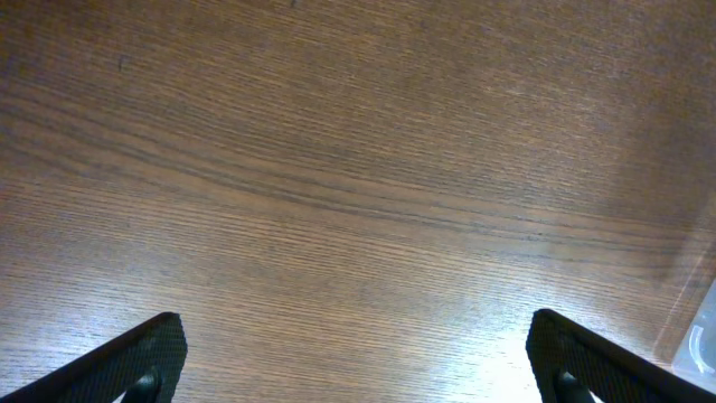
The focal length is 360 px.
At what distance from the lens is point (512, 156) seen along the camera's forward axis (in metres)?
0.202

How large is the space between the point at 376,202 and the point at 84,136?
5.93 inches

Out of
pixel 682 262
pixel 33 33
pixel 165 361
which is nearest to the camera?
pixel 165 361

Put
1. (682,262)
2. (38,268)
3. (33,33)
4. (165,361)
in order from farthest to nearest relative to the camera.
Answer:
(682,262) → (38,268) → (33,33) → (165,361)

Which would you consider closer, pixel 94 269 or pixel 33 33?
pixel 33 33

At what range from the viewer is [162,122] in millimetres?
181

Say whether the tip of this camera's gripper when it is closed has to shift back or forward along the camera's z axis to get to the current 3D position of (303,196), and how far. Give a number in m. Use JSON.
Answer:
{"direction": "forward", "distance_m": 0.100}

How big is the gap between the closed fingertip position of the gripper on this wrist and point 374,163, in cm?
11.4

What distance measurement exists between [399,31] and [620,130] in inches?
5.42

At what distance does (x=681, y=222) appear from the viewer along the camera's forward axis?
0.221 metres

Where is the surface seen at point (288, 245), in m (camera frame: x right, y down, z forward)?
(-0.039, 0.024, 0.200)

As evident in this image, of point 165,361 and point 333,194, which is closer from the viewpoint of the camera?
point 165,361

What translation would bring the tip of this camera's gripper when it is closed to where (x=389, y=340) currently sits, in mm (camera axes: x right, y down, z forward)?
(19, 50, 123)

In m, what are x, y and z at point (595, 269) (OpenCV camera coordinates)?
(0.146, 0.041, 0.222)

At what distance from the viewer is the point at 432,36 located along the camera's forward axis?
0.605 feet

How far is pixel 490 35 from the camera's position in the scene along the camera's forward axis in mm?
187

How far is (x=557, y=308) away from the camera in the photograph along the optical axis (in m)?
0.226

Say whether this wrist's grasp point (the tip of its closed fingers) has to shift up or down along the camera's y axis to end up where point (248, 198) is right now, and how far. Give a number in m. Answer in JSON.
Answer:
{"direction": "up", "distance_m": 0.036}

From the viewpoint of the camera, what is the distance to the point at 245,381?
215 mm

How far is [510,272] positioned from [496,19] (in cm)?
14.1

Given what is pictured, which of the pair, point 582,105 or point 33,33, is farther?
point 582,105

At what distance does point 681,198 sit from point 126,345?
0.934 ft

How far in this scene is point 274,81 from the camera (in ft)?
0.596

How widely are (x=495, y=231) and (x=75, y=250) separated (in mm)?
229

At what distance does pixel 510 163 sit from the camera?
7.98 inches

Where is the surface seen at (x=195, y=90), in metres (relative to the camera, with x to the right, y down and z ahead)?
(-0.081, -0.056, 0.179)

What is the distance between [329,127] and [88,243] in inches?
5.53
